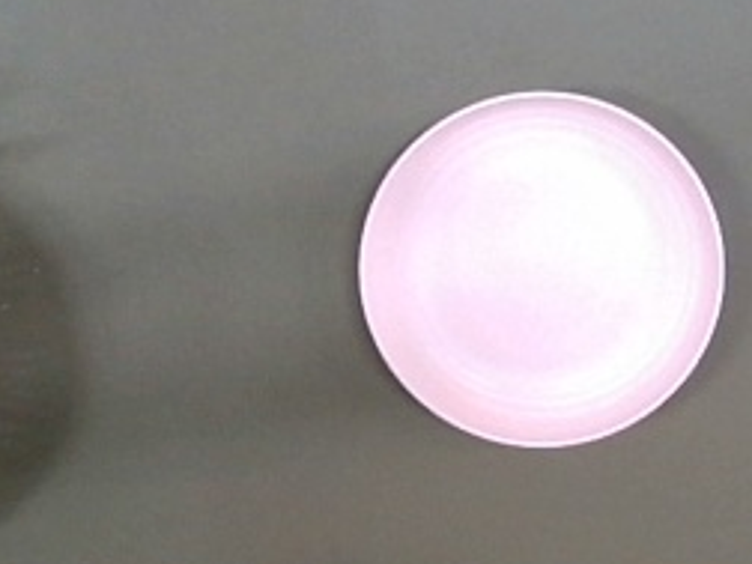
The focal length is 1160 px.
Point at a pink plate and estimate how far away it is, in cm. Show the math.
Location: (541, 270)
Opposite edges: (359, 271), (723, 271)
Span in pixels = 723 - 359 = 364 px
True span ≈ 19.7 cm
Depth = focal length × true span / span in pixels = 1160 × 19.7 / 364 = 62.8 cm
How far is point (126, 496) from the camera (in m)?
0.67
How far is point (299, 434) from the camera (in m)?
0.66
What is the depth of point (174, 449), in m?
0.67
